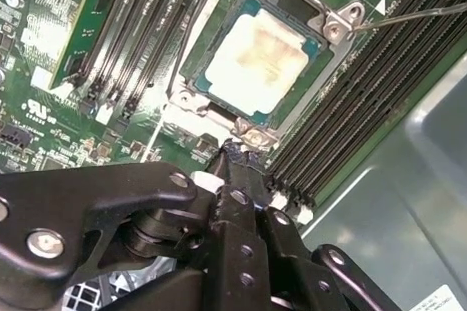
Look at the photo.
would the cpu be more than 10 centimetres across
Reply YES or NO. NO
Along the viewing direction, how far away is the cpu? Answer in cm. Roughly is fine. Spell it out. twenty centimetres
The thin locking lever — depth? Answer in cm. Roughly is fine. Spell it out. nineteen centimetres
